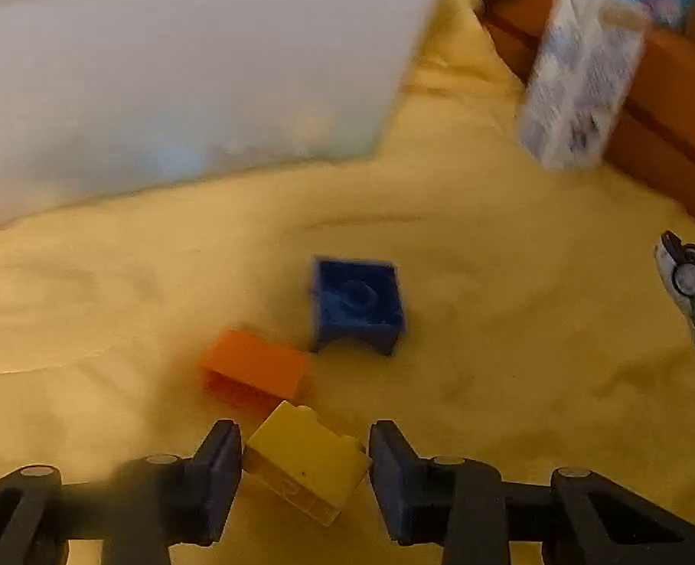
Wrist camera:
Operator: Of the two, the spot at (623,115) and the spot at (243,328), which one is farther back?
Robot: spot at (623,115)
Operator: Find the real distance, not the image one, between the spot at (243,328) and the spot at (560,377). In centimeters, please. A rough figure will do.
Robot: 13
Operator: is the spot at (585,150) further away than 20 cm from cam
Robot: Yes.
Operator: The spot at (585,150) from the spot at (678,312), distance (centimeters)? A rough figure will do.
Robot: 14
Operator: Could you tell me how far apart the spot at (678,99) and the spot at (210,343) really are (centimeters)? A rough figure will do.
Robot: 32
Operator: How far away from the viewer does the spot at (560,377) sit (centimeters)? A rough figure will do.
Robot: 22
